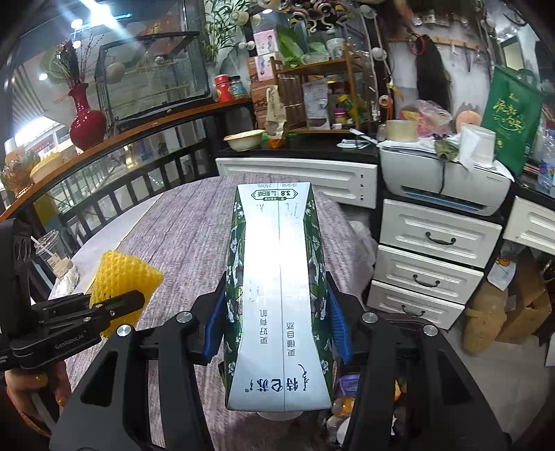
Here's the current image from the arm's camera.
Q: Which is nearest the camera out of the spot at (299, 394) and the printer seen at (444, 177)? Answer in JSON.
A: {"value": "spot at (299, 394)"}
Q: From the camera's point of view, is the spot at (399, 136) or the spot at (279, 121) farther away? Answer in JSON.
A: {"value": "spot at (279, 121)"}
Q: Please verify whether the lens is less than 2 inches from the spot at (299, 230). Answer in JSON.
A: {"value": false}
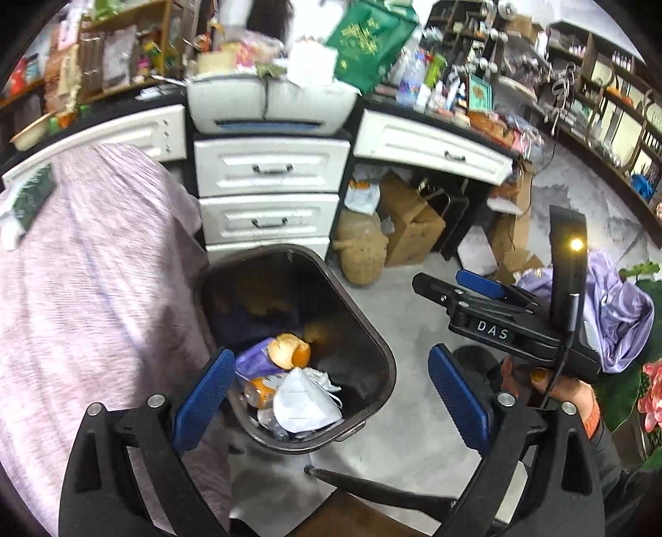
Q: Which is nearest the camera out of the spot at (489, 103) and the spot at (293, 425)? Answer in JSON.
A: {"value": "spot at (293, 425)"}
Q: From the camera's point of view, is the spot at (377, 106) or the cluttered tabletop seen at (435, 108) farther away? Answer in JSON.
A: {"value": "cluttered tabletop seen at (435, 108)"}
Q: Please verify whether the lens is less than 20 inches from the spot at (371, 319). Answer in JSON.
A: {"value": false}
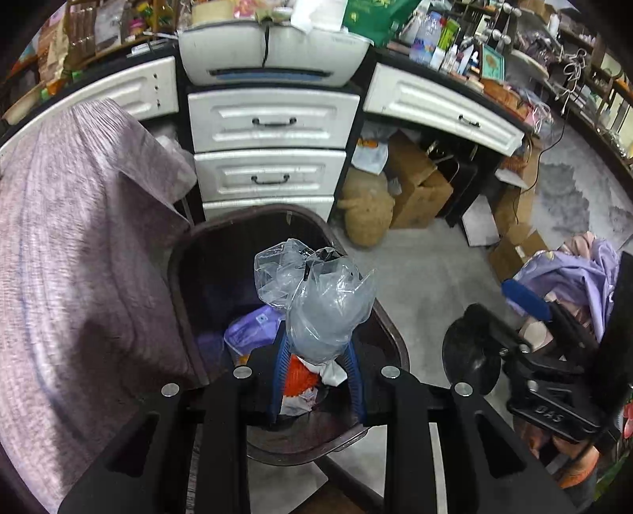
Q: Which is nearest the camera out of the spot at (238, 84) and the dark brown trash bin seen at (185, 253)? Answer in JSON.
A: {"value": "dark brown trash bin seen at (185, 253)"}
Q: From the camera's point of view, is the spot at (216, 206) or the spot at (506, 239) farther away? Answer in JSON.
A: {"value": "spot at (506, 239)"}
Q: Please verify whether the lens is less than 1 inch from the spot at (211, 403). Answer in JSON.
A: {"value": false}
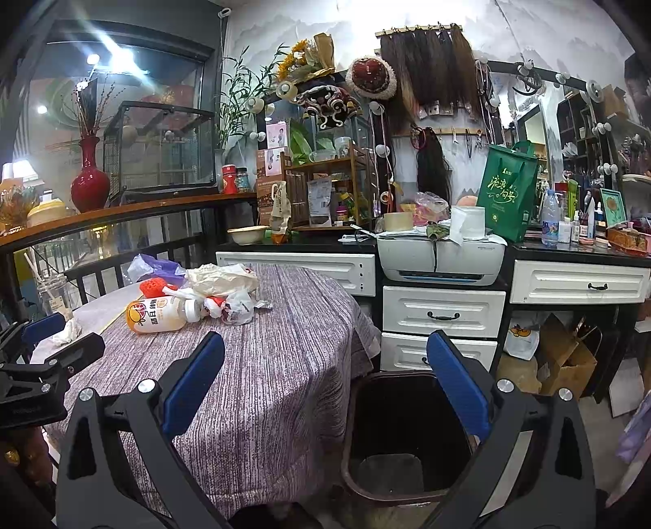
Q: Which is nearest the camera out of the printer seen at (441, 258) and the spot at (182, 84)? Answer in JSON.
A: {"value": "printer seen at (441, 258)"}
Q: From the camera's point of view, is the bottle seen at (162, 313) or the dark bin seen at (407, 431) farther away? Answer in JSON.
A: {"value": "dark bin"}
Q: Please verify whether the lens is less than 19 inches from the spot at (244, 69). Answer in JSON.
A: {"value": false}
